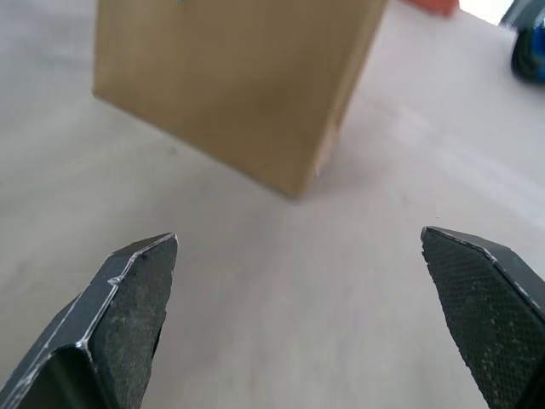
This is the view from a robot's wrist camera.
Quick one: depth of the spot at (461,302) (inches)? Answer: 3.2 in
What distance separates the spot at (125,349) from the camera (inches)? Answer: 2.6 in
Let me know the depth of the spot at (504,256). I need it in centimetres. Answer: 7.1 cm
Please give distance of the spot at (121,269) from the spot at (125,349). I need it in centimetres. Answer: 1.6 cm
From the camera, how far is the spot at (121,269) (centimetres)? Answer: 7.0 cm
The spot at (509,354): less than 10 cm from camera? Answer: yes
